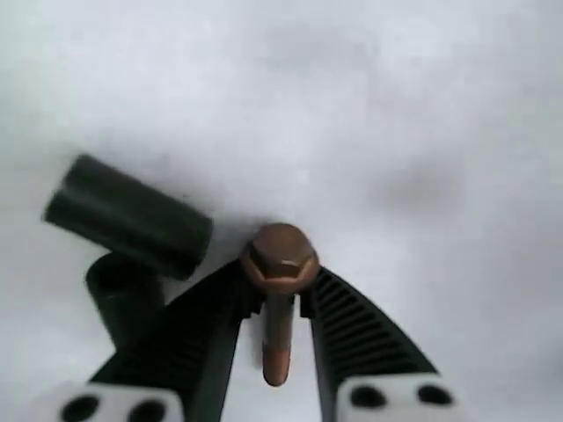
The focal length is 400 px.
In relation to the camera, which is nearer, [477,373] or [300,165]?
[300,165]

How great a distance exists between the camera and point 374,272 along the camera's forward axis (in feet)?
0.376

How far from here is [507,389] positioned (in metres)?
0.164

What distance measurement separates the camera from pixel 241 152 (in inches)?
3.50

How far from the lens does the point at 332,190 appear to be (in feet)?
0.317

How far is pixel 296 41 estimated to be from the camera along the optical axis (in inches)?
3.00

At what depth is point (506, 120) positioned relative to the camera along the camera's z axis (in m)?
0.089

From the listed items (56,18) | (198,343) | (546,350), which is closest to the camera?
(56,18)

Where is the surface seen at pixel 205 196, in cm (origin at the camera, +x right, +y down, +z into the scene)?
(-1.8, -0.3, 9.5)

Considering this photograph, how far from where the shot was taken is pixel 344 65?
0.079 m

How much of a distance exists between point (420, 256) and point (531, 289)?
0.042 meters

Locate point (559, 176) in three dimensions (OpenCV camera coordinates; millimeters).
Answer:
(70, -8, 99)

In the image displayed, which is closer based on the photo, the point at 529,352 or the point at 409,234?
the point at 409,234

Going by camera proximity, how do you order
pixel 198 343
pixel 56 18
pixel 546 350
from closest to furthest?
pixel 56 18 → pixel 198 343 → pixel 546 350

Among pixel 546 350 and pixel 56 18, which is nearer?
pixel 56 18

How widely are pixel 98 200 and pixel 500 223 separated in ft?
0.329

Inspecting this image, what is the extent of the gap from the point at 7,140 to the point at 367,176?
0.259ft

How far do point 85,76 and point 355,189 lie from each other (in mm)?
63

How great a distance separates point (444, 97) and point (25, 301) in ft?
0.394

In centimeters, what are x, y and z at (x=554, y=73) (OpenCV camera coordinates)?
(5.8, -2.9, 8.4)

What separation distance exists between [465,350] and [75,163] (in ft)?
0.453

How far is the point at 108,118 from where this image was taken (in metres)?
0.082

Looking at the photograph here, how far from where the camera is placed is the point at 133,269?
0.349 feet
